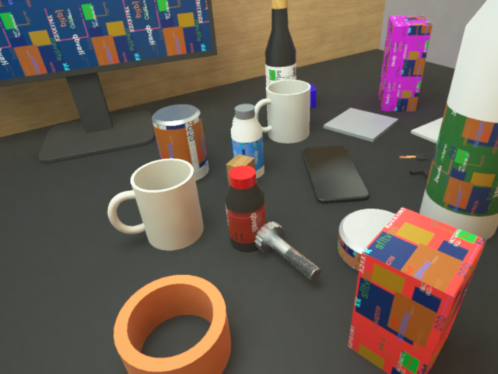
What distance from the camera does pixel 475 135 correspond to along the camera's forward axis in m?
0.368

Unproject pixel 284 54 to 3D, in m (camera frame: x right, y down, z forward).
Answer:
(0.066, -0.248, 0.677)

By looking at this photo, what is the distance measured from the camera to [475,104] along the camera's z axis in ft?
1.170

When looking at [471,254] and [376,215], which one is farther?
[376,215]

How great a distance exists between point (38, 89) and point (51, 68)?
15.3 cm

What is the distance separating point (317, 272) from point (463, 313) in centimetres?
14.5

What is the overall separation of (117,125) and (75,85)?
0.115 metres

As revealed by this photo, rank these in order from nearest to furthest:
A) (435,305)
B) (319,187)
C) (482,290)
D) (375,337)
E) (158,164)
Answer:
1. (435,305)
2. (375,337)
3. (482,290)
4. (158,164)
5. (319,187)

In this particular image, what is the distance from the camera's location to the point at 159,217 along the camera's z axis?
1.413ft

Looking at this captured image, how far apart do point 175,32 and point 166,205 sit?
420 mm

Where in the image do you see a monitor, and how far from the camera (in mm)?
(94, 48), 669 mm

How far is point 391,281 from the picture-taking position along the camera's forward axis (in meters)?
0.261

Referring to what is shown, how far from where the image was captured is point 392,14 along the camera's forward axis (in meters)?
2.932

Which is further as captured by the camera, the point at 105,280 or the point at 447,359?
the point at 105,280

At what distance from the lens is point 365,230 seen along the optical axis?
1.361ft

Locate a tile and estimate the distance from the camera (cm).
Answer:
(361, 124), 70.9 cm

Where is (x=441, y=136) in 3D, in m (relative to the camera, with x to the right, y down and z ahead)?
(0.219, -0.057, 0.410)

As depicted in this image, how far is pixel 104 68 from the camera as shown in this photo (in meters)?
0.692

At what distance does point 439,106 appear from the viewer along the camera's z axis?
2.523 feet
